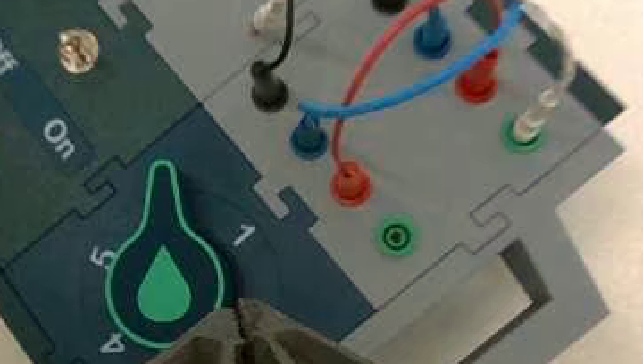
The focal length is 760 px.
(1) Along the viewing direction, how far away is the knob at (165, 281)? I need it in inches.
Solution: 10.1 inches
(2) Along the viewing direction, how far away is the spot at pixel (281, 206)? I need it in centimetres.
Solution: 27.6 centimetres
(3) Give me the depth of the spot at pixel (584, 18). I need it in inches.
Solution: 13.4 inches
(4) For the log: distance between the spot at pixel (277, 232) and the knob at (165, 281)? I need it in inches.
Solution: 1.7 inches
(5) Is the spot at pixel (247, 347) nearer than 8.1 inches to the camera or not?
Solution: Yes
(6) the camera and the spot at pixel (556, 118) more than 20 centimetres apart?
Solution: Yes
